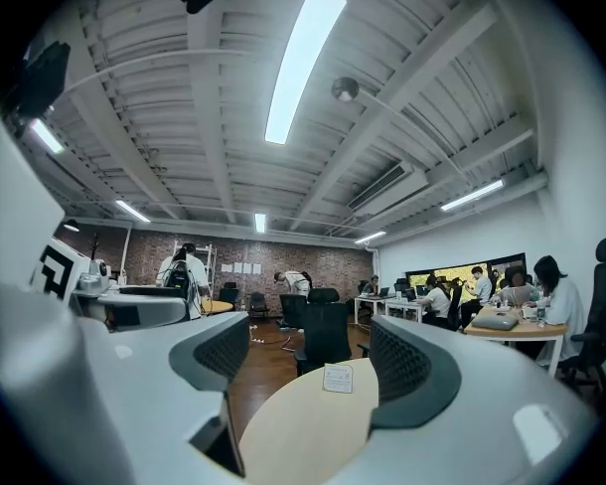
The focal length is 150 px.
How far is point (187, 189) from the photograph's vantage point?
8.883 ft

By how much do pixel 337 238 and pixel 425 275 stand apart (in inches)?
115.50

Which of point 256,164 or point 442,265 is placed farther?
point 442,265

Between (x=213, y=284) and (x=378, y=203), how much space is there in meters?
4.52

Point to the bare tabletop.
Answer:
(304, 427)

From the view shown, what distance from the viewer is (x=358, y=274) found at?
17.024 feet

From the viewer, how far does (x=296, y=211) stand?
11.946 ft

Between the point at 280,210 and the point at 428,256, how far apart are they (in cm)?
428.4

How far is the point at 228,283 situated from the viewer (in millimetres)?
3727

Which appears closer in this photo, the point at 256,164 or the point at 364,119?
the point at 364,119

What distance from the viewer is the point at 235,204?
3417 millimetres

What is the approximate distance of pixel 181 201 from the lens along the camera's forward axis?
3166 millimetres

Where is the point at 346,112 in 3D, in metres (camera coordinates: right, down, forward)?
(0.463, -1.430, 1.320)

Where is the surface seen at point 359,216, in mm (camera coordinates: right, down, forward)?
(1256, -594, 3223)

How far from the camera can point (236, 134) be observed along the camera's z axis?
1.62 meters

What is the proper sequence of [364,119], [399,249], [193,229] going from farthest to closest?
[399,249] → [193,229] → [364,119]

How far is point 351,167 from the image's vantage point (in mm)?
2180

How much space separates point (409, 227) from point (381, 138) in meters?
2.95
